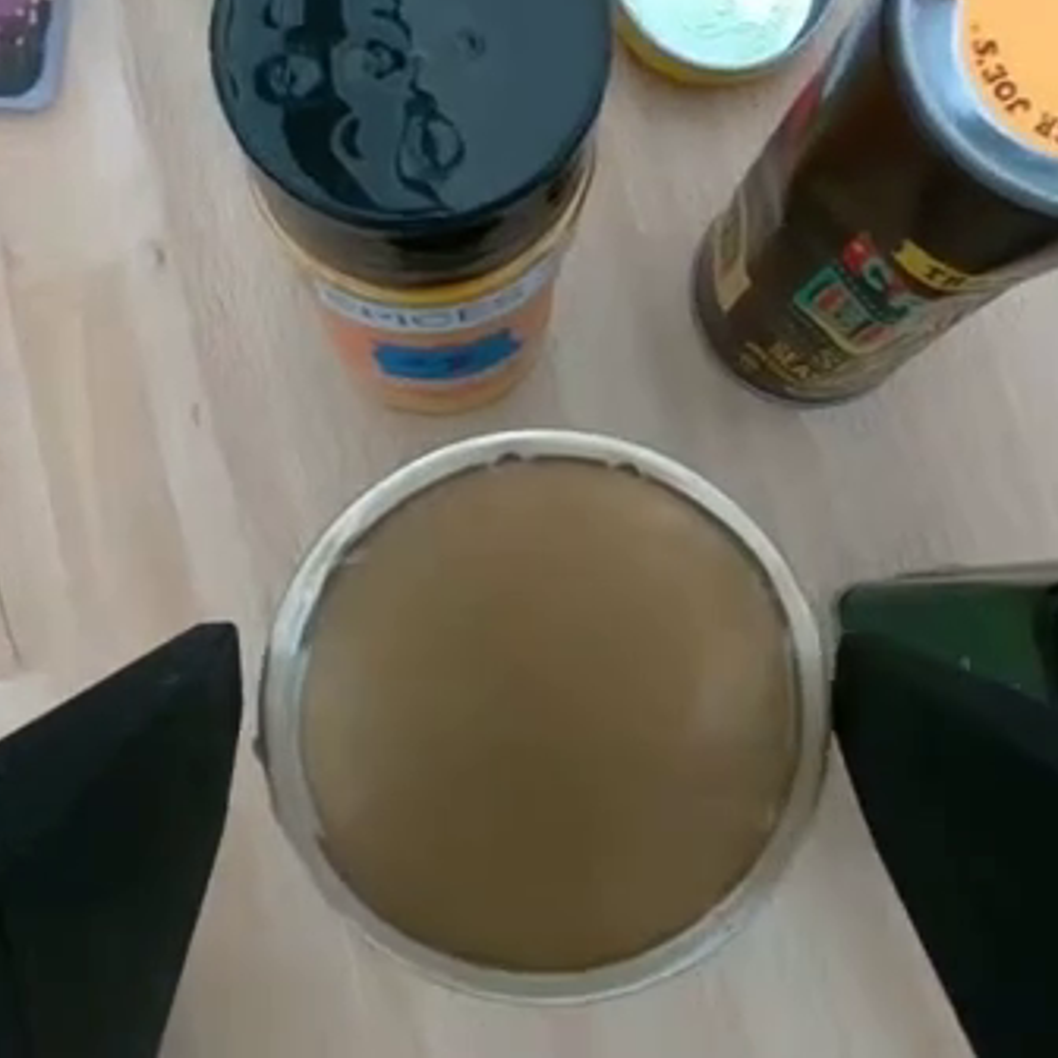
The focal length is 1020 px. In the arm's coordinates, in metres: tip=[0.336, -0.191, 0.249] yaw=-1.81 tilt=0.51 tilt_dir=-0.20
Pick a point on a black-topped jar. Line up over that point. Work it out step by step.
Black-topped jar: pixel (410, 36)
Where the gripper would land: (546, 674)
Offset right in the picture ≈ -0.015 m
Offset up in the picture ≈ 0.068 m
Picture right, in the arm's axes = (cos(yaw), sin(yaw)) = (cos(-1.81), sin(-1.81)) = (-0.237, -0.972)
Picture up, in the arm's axes = (-sin(yaw), cos(yaw)) = (0.972, -0.237)
Move = offset right × picture right + offset up × picture up = -0.015 × (-0.237, -0.972) + 0.068 × (0.972, -0.237) = (0.070, -0.002) m
New position = tip + move = (0.336, -0.191) + (0.070, -0.002) = (0.406, -0.193) m
Length of the move = √(0.070² + (-0.002)²) = 0.070 m
Lined up to begin with (within 0.02 m)? 0.070 ≥ 0.02, so no
